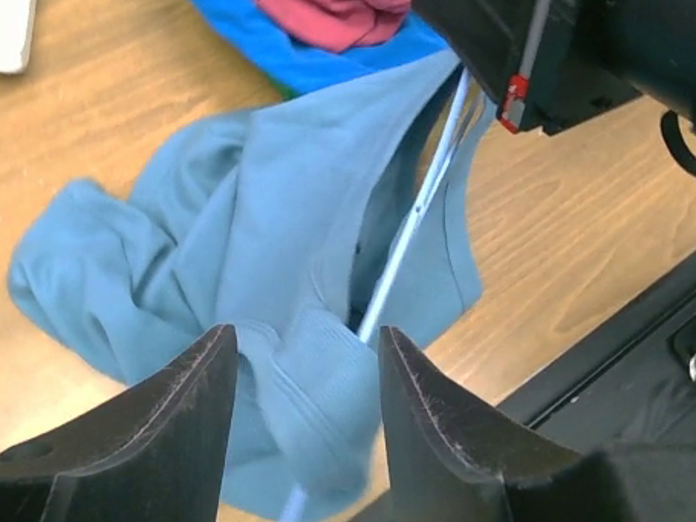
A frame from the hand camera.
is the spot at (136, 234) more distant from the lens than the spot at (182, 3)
no
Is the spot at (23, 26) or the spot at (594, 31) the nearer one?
the spot at (594, 31)
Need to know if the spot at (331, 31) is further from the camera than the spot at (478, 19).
yes
